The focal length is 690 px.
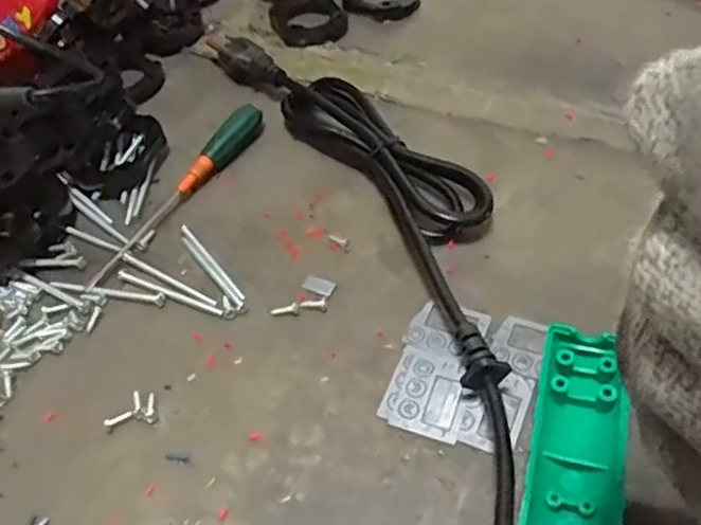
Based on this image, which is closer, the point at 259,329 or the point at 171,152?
the point at 259,329

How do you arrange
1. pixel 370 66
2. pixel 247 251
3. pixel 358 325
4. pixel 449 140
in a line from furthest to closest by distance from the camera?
1. pixel 370 66
2. pixel 449 140
3. pixel 247 251
4. pixel 358 325

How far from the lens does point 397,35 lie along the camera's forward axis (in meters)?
0.48

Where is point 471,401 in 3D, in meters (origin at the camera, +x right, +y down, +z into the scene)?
(0.051, 0.059, 0.291)

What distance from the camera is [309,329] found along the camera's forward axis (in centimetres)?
32.5

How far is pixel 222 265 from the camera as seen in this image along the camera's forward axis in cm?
35.3

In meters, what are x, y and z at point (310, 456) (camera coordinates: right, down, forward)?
(-0.016, 0.080, 0.282)

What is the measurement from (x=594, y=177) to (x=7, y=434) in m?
0.32

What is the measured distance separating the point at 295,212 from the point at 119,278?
99 millimetres

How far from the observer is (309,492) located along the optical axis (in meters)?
0.27

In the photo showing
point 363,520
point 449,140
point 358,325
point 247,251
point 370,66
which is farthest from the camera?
point 370,66

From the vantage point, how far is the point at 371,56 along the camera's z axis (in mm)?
468

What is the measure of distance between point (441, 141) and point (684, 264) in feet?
0.98

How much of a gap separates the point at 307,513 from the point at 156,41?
1.181ft

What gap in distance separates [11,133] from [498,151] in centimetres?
27.1

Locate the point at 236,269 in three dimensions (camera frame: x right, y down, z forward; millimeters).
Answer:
(-58, 4, 352)

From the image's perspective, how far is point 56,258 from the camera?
35.9 cm

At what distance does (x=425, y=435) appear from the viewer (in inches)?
11.23

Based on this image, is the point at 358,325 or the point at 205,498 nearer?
the point at 205,498

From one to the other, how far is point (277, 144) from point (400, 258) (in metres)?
0.12

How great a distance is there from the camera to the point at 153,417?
298 millimetres

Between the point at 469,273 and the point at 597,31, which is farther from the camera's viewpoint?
the point at 597,31

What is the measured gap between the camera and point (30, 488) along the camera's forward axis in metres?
0.28
